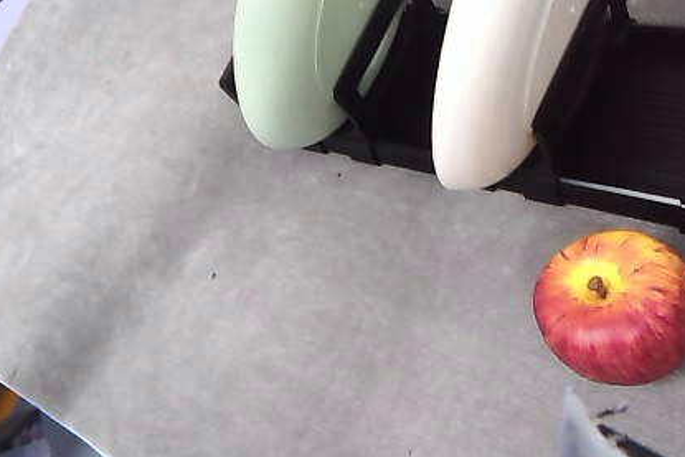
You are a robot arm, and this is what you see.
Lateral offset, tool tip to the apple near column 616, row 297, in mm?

right: 138mm

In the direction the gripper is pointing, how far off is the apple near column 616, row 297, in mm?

197mm

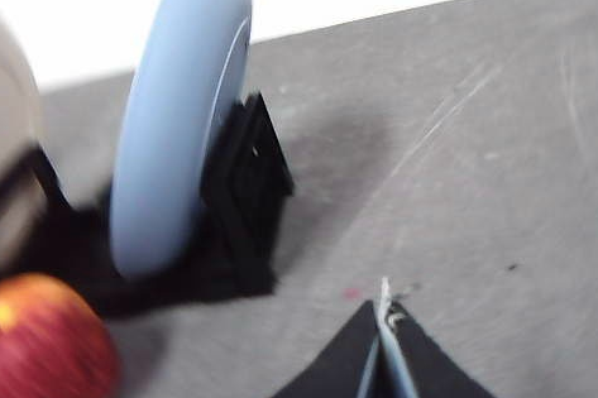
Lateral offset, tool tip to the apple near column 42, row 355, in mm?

left: 147mm

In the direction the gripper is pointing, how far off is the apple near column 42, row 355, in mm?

92mm

